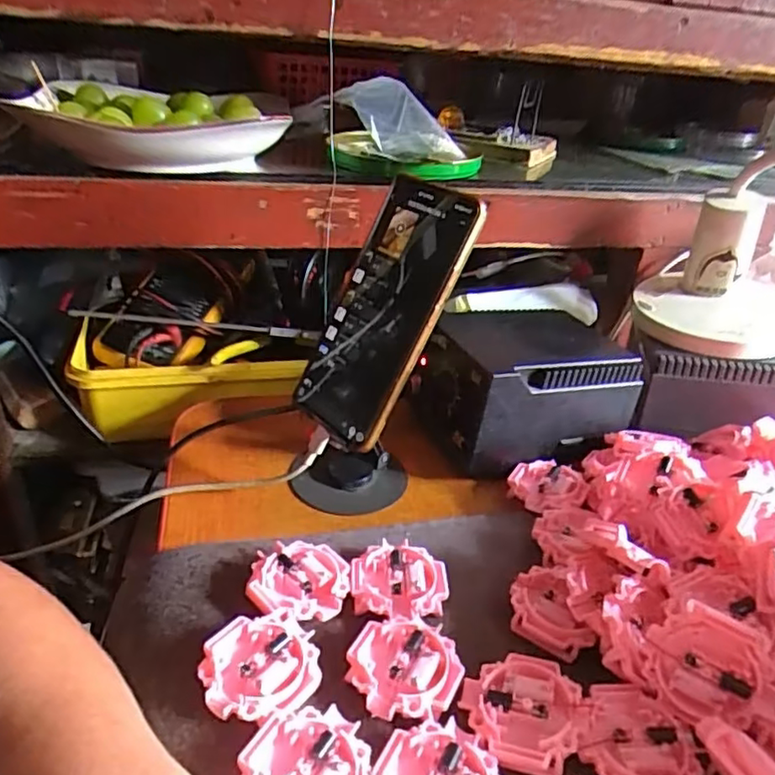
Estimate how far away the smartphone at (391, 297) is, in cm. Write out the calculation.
Edge pixels: (447, 187), (329, 435)
Actual size across the line of sight ≈ 17.1 cm
Size in the image = √((447 - 329)² + (435 - 187)²) = 275 px
Focal length ≈ 620 px
Distance from the camera = focal length · actual size / size in the image = 620 · 17.1 / 275 = 38.6 cm
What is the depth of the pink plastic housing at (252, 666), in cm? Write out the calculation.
Edge pixels: (197, 672), (322, 673)
Actual size across the line of sight ≈ 5.8 cm
Size in the image = √((322 - 197)² + (673 - 672)²) = 125 px
Distance from the camera = focal length · actual size / size in the image = 620 · 5.8 / 125 = 28.8 cm
